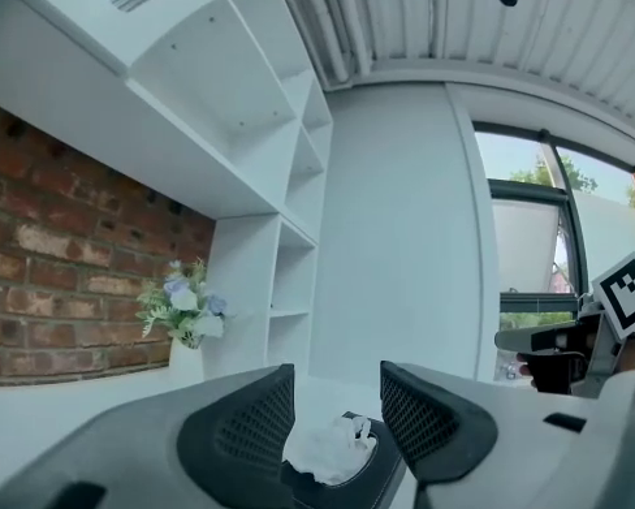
Looking at this photo, what's the depth of the tissue? Answer in cm. A rough figure will do. Format: JSON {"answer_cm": 21}
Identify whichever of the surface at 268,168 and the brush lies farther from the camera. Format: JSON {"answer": null}
